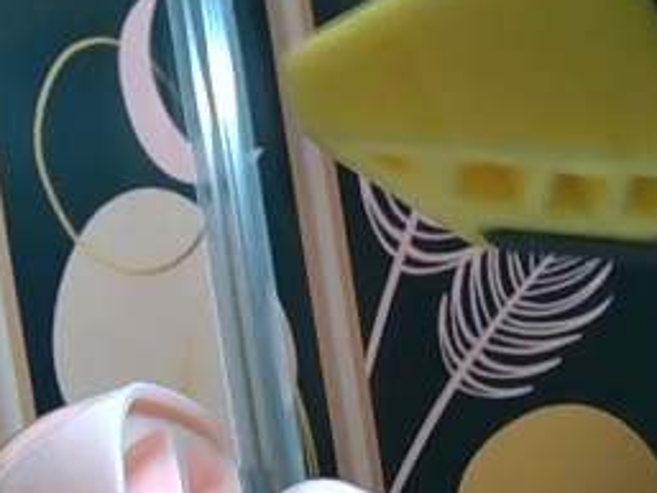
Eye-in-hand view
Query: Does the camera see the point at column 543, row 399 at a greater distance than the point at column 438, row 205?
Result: yes
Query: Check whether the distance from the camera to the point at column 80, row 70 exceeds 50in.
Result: no
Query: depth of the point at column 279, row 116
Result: 34.4in
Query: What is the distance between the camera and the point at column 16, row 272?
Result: 27.6in
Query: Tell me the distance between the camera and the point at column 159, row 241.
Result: 32.7in
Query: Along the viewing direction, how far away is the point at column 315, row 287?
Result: 33.9in
